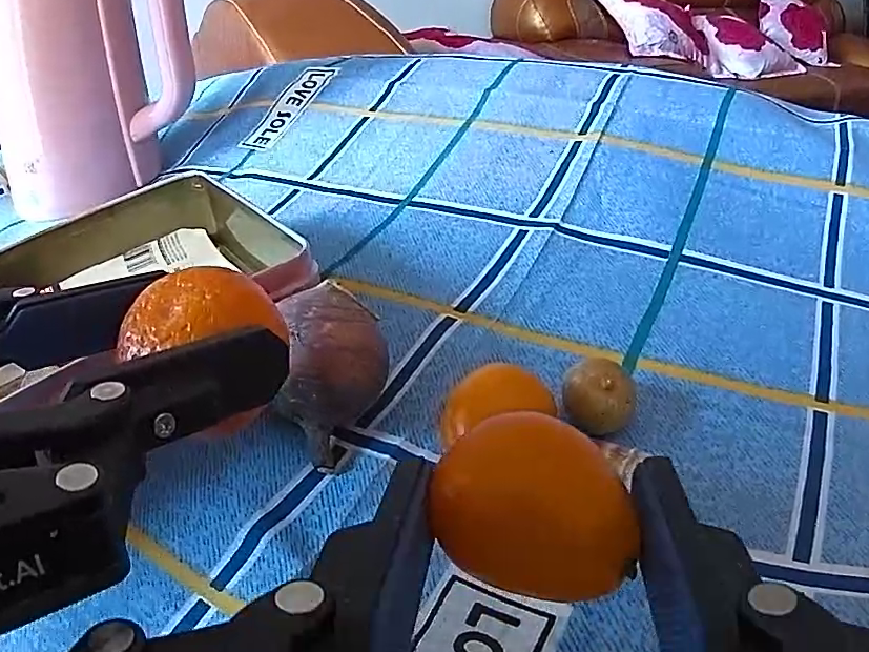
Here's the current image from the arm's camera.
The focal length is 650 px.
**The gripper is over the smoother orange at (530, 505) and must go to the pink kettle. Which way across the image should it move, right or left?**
left

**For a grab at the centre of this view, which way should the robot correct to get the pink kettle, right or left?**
left

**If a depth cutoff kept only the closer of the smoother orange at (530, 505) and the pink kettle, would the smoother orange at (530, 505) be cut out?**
no

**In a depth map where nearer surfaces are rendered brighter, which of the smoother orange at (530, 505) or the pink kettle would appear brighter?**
the smoother orange

